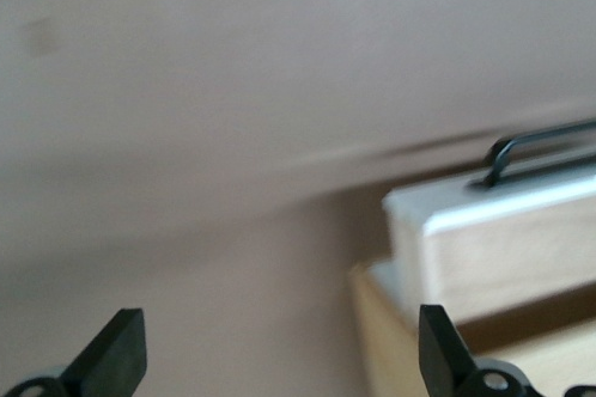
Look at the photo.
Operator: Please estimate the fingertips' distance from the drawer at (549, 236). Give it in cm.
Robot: 32.2 cm
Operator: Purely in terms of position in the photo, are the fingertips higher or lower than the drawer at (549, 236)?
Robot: lower
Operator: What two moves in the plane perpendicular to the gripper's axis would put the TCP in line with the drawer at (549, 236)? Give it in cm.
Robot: right: 21.6 cm, down: 4.2 cm
